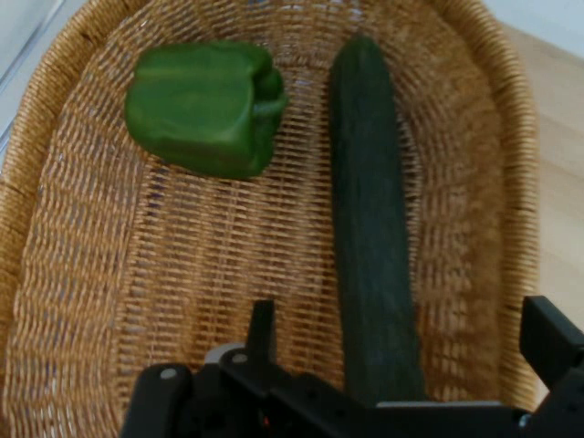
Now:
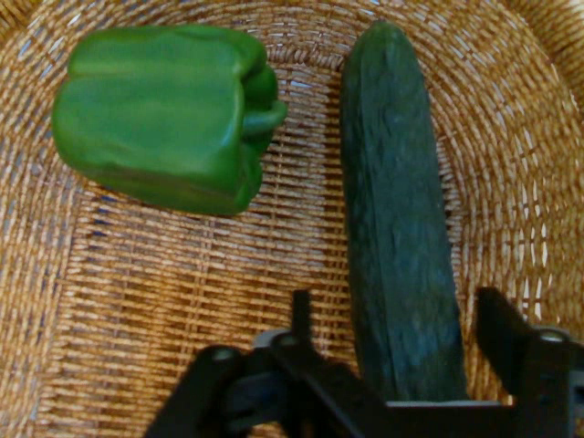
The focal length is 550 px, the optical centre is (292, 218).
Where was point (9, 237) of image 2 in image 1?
[92, 196]
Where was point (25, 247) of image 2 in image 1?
[103, 204]
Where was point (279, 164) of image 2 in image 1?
[286, 141]
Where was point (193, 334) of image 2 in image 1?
[224, 265]
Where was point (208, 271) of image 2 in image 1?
[234, 220]
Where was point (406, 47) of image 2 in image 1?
[375, 52]
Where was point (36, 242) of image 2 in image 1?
[111, 200]
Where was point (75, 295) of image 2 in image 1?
[139, 238]
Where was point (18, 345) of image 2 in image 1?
[100, 273]
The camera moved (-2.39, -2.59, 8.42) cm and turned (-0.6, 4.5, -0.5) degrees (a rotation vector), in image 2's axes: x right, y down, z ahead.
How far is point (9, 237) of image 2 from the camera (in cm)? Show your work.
In image 1: (92, 196)
Lens distortion: small
Without the rotation = (92, 196) rotated by (0.6, -4.5, 0.5) degrees = (42, 187)
Disparity in y = 187 - 237 = -50 px
Pixels from centre = 187 - 218 = -31 px
Depth = (focal length × move down - pixels from centre × move ahead) / disparity = (550 × (-2.59) - (-31) × 8.42) / (-50) = (-1424.5 - (-261.02)) / (-50) = -1163.48 / (-50) = 23.3 cm
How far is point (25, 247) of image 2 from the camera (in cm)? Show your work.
In image 1: (103, 204)
Lens distortion: small
Without the rotation = (103, 204) rotated by (0.6, -4.5, 0.5) degrees = (53, 196)
Disparity in y = 196 - 247 = -51 px
Pixels from centre = 196 - 218 = -22 px
Depth = (focal length × move down - pixels from centre × move ahead) / disparity = (550 × (-2.59) - (-22) × 8.42) / (-51) = (-1424.5 - (-185.24)) / (-51) = -1239.26 / (-51) = 24.3 cm
